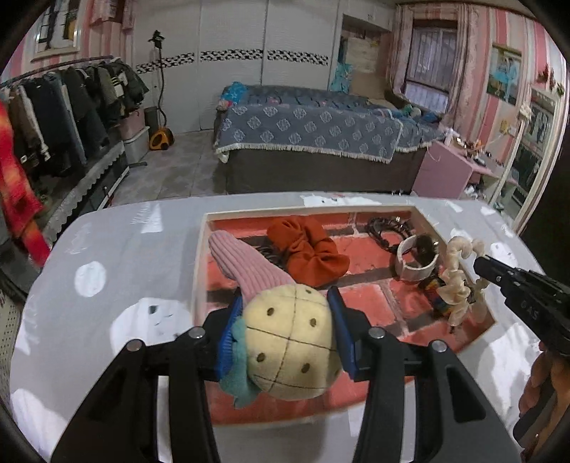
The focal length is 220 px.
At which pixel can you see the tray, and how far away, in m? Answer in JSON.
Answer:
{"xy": [200, 256], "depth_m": 0.220}

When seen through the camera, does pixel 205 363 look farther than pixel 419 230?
No

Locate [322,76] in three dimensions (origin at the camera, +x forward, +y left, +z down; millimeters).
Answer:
(2654, -555, -2372)

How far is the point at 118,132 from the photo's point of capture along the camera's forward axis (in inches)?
66.77

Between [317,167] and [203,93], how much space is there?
2326mm

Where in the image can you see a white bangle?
(417,264)

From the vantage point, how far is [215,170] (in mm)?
2007

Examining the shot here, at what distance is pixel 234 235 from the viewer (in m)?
0.286

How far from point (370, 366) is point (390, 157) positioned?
1801 millimetres

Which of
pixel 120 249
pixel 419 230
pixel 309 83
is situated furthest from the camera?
pixel 309 83

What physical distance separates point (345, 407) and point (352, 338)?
13.1cm

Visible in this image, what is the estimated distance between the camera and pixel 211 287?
22.7cm

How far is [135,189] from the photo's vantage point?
1.715m

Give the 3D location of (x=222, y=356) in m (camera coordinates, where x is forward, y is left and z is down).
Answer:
(0.067, 0.022, 0.043)

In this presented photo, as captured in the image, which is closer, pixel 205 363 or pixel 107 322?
pixel 205 363

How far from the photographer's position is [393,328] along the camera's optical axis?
0.199 metres

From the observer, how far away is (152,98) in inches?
90.56

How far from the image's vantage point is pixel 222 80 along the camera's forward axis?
2.470 m

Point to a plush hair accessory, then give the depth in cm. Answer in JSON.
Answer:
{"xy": [289, 342], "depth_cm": 8.6}

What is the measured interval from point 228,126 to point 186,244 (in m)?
1.127
